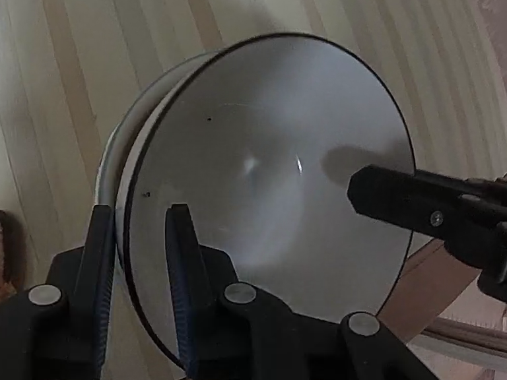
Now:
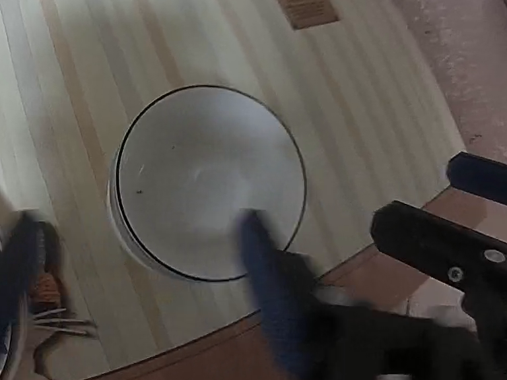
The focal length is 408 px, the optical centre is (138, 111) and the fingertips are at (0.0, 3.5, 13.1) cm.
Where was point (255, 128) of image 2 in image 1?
[344, 92]
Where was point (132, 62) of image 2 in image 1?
out of view
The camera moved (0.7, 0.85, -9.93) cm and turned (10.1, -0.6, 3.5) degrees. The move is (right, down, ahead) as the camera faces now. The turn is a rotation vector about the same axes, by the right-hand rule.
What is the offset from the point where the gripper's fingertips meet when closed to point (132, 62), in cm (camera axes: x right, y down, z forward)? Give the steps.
Match in image 1: out of view, so can't triangulate
Depth by eye: about 33.7 cm
Right of the camera = (x - centre x) * depth / focal length = (132 - 138) * 33.7 / 408 = -0.5 cm
Down from the camera = (y - centre y) * depth / focal length = (62 - 111) * 33.7 / 408 = -4.0 cm
Offset = (right, down, depth) - fingertips = (-0.5, -4.0, 33.7) - (0.0, 3.5, 13.1) = (-0.5, -7.5, 20.6) cm
Would the fingertips close on that exact spot? no
